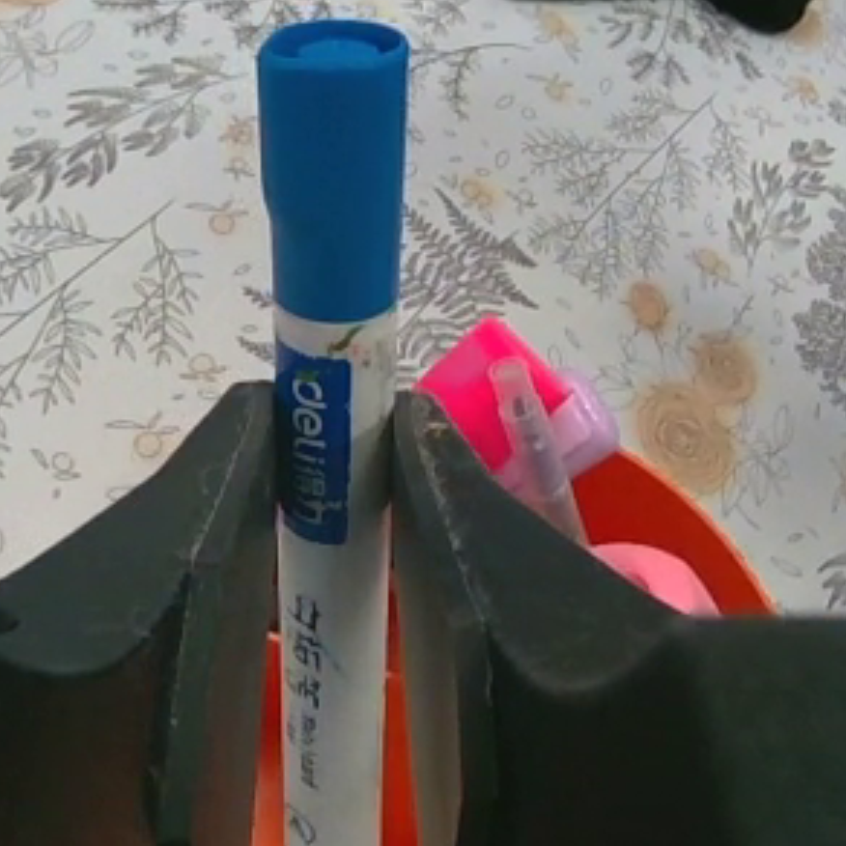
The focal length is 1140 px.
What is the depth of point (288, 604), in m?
0.148
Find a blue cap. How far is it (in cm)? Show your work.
Pixel: (328, 76)
Endpoints: (333, 21), (333, 323)
Apparent size = 323 − 21 = 302 px
Physical size ≈ 3.2 cm
Depth = focal length × physical size ÷ apparent size = 1140 × 3.2 ÷ 302 = 12.1 cm
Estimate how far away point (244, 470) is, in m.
0.110
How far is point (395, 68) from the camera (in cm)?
11.4
